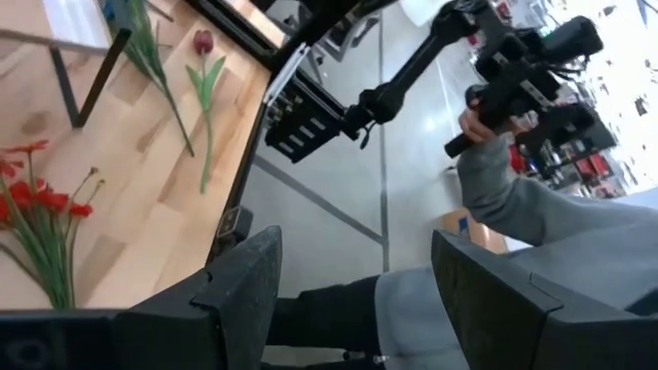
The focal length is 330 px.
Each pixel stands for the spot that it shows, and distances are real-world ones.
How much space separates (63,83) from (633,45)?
188.70 inches

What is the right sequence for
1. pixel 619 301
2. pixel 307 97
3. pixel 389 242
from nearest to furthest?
pixel 619 301 → pixel 307 97 → pixel 389 242

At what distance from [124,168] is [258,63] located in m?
0.417

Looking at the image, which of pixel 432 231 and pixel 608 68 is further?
pixel 608 68

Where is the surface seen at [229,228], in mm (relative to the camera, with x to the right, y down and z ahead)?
(-143, 58, 470)

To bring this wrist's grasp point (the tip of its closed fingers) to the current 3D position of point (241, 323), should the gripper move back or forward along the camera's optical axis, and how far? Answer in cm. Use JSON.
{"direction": "back", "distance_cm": 3.5}

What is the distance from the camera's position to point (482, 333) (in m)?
0.080

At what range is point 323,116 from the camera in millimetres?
852

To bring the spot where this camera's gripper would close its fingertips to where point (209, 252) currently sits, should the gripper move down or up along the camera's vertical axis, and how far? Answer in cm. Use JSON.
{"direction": "down", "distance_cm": 7.4}

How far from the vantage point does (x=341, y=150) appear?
2.534 meters

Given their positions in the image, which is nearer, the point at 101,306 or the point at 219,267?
the point at 219,267

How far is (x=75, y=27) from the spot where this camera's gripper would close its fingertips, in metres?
0.367

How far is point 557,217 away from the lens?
602 mm

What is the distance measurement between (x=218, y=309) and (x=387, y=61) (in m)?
4.204

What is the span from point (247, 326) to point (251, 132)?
0.598 metres

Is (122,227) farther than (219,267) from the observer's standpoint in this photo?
Yes

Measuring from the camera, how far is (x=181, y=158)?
1.669 ft

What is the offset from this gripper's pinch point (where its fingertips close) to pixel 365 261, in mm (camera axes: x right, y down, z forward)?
(214, 460, 2052)

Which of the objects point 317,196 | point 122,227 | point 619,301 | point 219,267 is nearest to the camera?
point 219,267

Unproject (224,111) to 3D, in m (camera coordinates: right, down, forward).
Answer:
(-0.196, -0.141, 0.613)

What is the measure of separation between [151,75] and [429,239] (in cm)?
278.2

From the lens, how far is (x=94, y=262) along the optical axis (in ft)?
1.223

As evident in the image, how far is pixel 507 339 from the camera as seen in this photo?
0.071 meters

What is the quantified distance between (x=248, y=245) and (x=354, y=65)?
333.3 cm

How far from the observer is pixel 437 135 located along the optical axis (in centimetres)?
430.9

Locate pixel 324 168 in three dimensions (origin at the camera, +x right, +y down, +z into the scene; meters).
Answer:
(-0.045, -0.134, 2.269)

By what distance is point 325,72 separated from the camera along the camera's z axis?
2.724m
